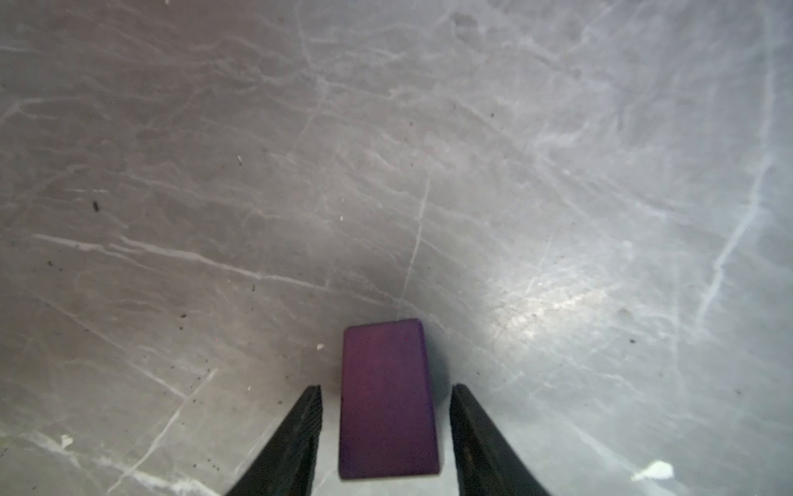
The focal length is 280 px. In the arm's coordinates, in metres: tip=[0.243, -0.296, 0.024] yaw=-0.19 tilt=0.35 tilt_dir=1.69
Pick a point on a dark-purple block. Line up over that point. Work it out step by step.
Dark-purple block: at (388, 412)
Where the gripper would land: (384, 404)
Offset right in the image ≈ 0.002 m
Offset up in the image ≈ 0.005 m (as if seen from straight overhead; perspective puts the point's pixel below the landing spot)
Image right, in the arm's axes = (cos(yaw), sin(yaw)) = (cos(-0.19), sin(-0.19)) = (0.982, -0.189)
Image up, in the arm's axes = (-sin(yaw), cos(yaw)) = (0.189, 0.982)
Move = offset right × image right + offset up × image up = 0.002 × (0.982, -0.189) + 0.005 × (0.189, 0.982) = (0.003, 0.005) m
Target = tip + move = (0.243, -0.296) + (0.003, 0.005) = (0.246, -0.291) m
Distance to move = √(0.003² + 0.005²) = 0.006 m
Lined up to begin with (within 0.02 m)? 0.006 < 0.02, so yes
